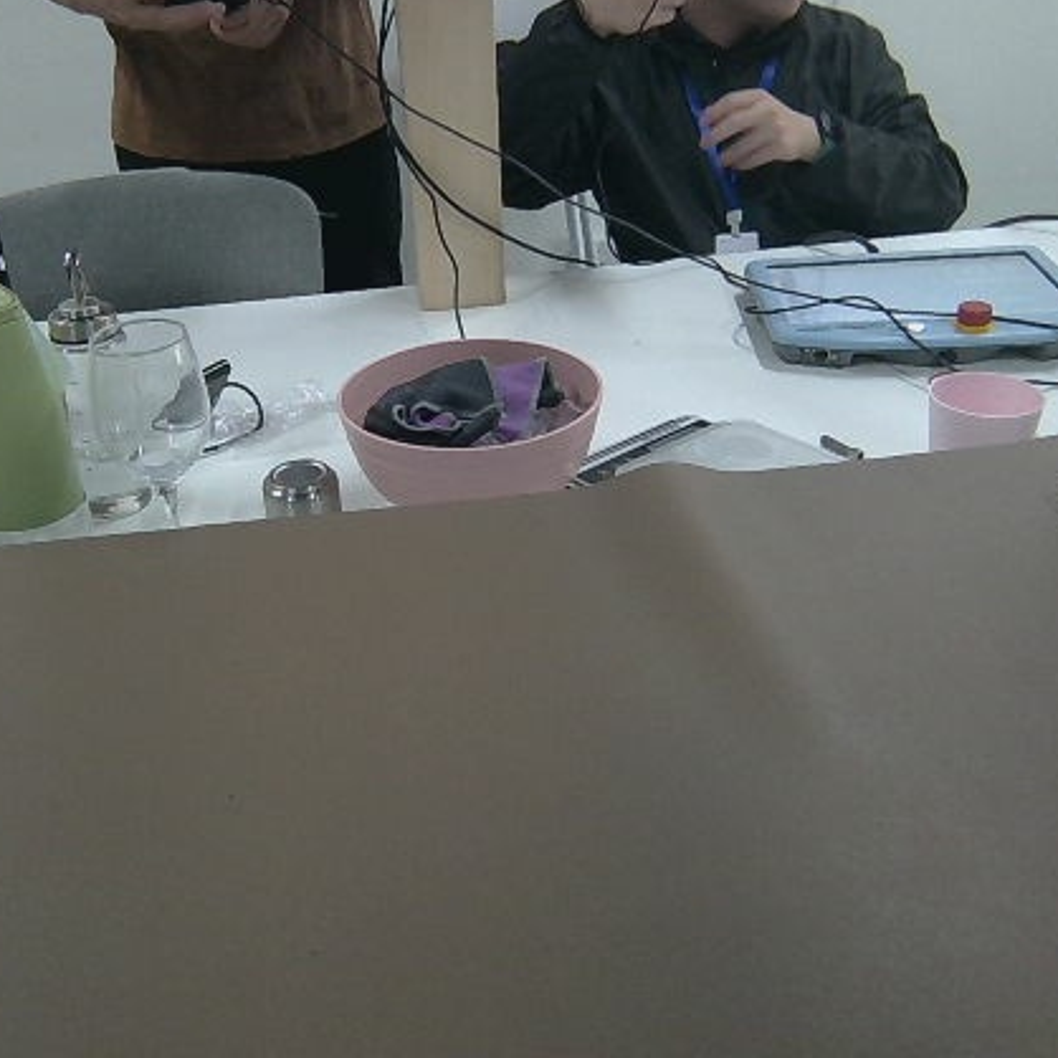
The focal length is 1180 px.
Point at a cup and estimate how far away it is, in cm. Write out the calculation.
Location: (978, 406)
Edges: (930, 411), (1041, 411)
Apparent size = 1041 - 930 = 111 px
Real size ≈ 7.6 cm
Distance = focal length · real size / apparent size = 1180 · 7.6 / 111 = 80.8 cm
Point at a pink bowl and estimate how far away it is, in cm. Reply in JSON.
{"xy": [411, 474], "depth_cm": 79.4}
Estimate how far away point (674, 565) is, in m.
0.636
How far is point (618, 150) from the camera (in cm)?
157.5
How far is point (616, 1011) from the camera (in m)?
0.402
